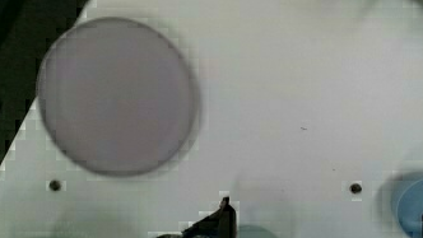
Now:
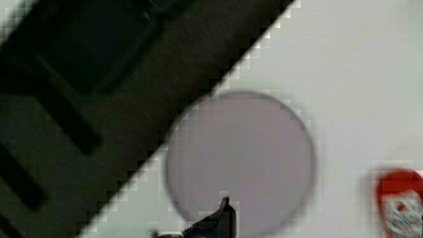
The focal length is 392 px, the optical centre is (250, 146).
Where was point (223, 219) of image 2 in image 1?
on the gripper
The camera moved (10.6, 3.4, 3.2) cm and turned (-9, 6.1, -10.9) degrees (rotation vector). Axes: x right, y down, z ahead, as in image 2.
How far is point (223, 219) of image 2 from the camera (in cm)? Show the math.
In image 1: it moves with the camera, so can't triangulate
Depth: about 13.8 cm
